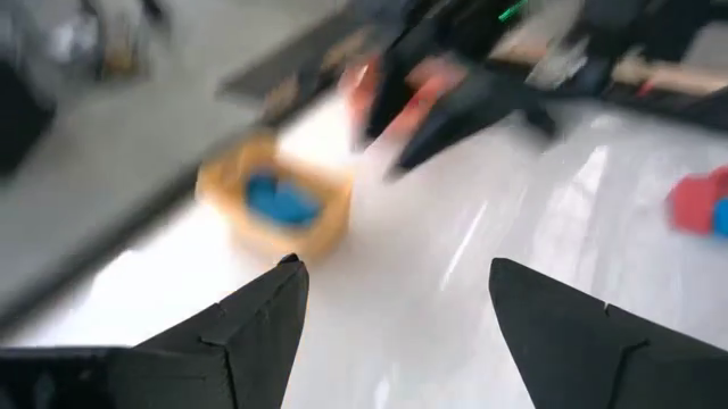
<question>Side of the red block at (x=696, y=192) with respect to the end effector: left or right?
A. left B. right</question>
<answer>B</answer>
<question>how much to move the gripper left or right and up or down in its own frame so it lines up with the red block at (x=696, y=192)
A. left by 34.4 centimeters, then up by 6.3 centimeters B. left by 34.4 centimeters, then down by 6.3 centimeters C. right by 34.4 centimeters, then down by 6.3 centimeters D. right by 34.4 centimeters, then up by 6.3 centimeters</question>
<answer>C</answer>
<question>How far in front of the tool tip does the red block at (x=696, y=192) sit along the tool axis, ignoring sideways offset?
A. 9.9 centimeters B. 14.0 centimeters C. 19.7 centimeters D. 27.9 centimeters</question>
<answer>D</answer>
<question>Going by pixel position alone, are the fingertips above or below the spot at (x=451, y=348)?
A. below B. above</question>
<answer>B</answer>
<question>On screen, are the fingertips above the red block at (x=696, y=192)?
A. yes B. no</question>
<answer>B</answer>
